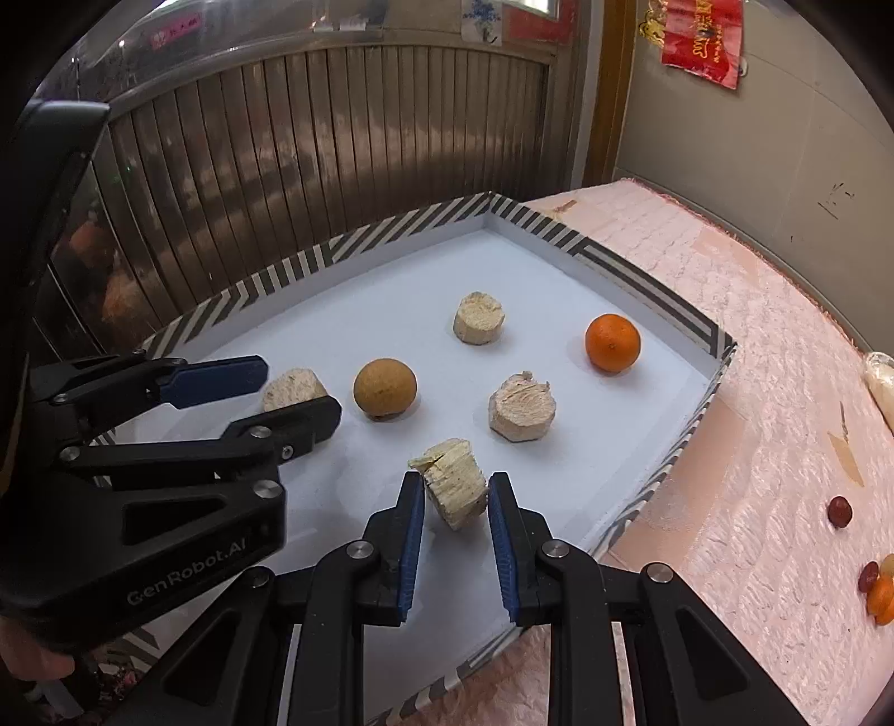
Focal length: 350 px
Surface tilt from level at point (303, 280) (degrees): 89 deg
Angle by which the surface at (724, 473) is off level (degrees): 0 deg
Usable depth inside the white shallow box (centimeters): 3.1cm
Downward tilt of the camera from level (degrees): 47 deg
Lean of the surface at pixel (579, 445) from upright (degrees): 90 deg
